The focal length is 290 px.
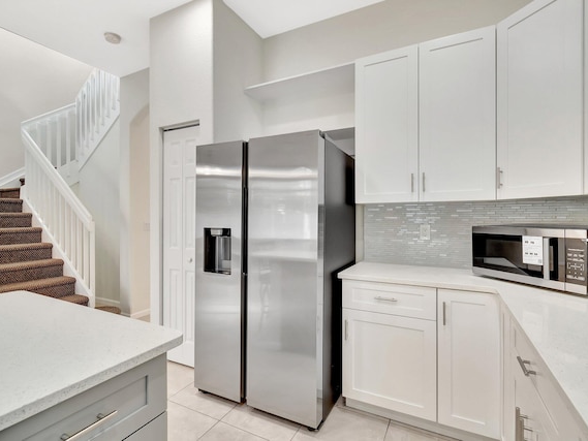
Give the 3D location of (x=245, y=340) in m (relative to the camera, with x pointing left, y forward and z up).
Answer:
(0.32, 1.95, -0.80)

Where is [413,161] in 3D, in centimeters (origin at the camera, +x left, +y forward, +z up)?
(-79, 195, 39)

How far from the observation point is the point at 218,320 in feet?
6.65

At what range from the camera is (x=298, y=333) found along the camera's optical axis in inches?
69.5

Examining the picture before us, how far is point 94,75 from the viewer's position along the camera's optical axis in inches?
170

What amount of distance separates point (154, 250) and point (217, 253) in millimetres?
821

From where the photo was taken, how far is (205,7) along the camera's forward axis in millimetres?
2328

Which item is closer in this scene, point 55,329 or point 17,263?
point 55,329

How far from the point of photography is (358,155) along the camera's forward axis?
211cm

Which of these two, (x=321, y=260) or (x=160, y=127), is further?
(x=160, y=127)

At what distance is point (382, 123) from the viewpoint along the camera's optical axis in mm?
2036

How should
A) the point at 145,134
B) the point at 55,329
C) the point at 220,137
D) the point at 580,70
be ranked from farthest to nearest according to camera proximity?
1. the point at 145,134
2. the point at 220,137
3. the point at 580,70
4. the point at 55,329

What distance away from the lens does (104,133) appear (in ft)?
13.5

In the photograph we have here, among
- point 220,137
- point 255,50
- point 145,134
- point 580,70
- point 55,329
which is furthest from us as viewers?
point 145,134

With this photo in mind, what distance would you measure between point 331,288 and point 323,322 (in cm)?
22

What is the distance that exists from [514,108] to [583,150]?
0.41m

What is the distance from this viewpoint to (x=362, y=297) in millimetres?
1843

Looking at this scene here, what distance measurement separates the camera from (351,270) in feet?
6.60

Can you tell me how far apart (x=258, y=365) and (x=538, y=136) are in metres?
2.10

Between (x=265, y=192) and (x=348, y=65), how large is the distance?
46.6 inches

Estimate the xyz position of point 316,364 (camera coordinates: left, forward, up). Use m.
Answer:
(-0.13, 1.72, -0.84)

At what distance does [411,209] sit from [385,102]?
81 cm
